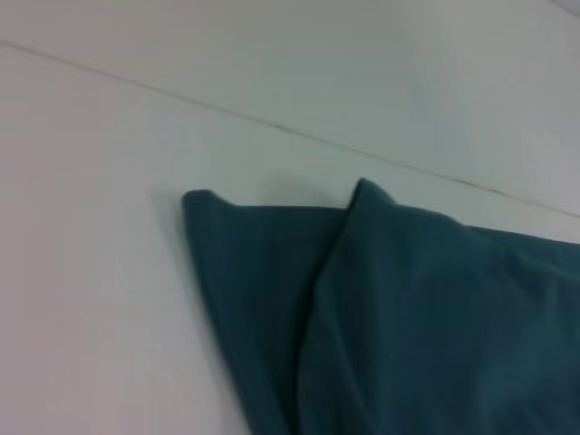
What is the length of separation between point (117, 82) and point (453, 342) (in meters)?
0.213

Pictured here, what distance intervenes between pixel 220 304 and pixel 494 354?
15.1cm

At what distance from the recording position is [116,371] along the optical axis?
0.187 m

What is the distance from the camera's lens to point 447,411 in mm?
240

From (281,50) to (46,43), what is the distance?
164mm

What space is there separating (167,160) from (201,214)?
0.038 meters

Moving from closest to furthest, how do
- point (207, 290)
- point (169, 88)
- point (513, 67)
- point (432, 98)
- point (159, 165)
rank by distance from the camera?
1. point (207, 290)
2. point (159, 165)
3. point (169, 88)
4. point (432, 98)
5. point (513, 67)

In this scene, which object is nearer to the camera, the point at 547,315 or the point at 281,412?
the point at 281,412

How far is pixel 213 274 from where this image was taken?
0.752ft

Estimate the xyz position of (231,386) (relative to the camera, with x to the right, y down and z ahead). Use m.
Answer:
(-0.019, 0.061, 0.204)

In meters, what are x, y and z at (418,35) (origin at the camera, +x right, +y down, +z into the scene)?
(0.130, -0.180, 0.538)

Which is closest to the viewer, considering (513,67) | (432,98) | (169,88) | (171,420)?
(171,420)

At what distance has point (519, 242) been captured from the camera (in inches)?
14.52

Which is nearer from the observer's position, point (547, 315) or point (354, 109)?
point (547, 315)

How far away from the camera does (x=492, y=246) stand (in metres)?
0.348

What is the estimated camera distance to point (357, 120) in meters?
0.376

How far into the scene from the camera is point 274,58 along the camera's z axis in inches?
14.83

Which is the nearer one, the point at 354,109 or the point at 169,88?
the point at 169,88

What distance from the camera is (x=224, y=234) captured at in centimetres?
23.9

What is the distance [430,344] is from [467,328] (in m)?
0.038

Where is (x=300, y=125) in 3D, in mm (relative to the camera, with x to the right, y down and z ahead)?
(10, -59, 338)

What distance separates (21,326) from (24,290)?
0.014 meters

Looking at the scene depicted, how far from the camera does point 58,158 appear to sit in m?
0.235
